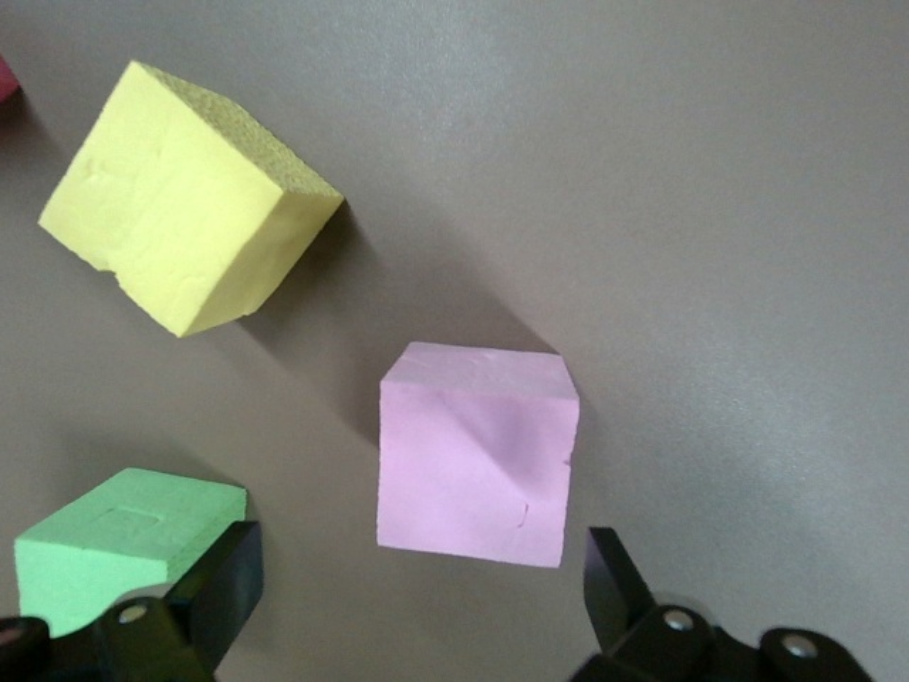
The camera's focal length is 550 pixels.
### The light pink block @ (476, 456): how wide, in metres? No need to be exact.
0.06 m

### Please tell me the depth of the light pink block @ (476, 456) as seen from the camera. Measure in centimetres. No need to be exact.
18 cm

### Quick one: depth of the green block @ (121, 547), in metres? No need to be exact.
0.21 m

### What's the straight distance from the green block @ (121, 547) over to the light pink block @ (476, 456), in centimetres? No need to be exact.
14 cm

